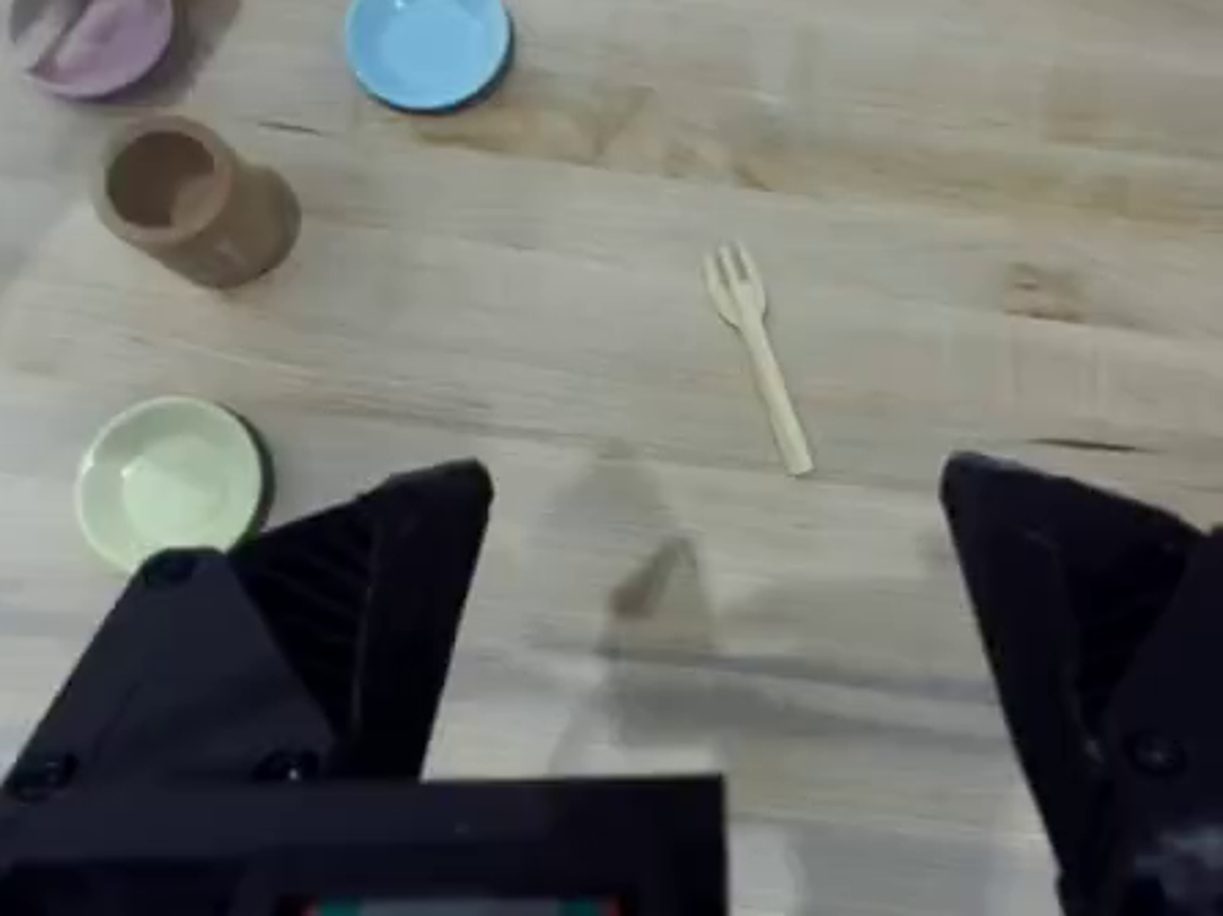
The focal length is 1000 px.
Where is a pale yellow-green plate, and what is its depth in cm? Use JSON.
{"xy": [168, 481], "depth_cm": 44.4}
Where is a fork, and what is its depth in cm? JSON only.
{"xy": [730, 270], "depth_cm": 47.2}
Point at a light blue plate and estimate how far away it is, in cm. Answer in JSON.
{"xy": [426, 26], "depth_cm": 49.1}
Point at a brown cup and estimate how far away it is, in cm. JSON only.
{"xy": [193, 204], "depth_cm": 44.8}
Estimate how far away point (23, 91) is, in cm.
48.2
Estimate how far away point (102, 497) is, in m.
0.438
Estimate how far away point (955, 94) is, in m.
0.497
